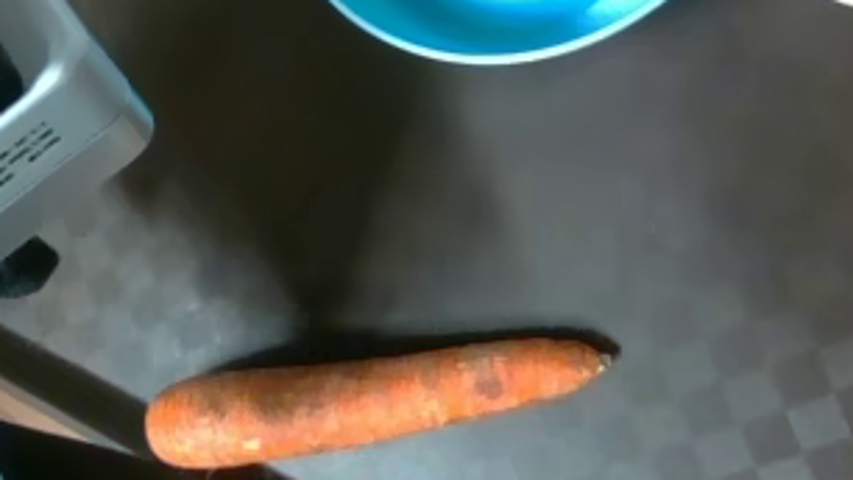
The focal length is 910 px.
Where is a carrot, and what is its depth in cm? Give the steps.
Location: (238, 417)
Endpoints: (146, 428), (592, 378)
Size in pixels = sqrt((592 - 146)**2 + (428 - 378)**2) = 449 px
Physical size ~ 12.9 cm
Distance = focal length * physical size / size in pixels = 910 * 12.9 / 449 = 26.1 cm
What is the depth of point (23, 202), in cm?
13.9
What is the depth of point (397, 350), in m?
0.271
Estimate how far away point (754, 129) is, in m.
0.235
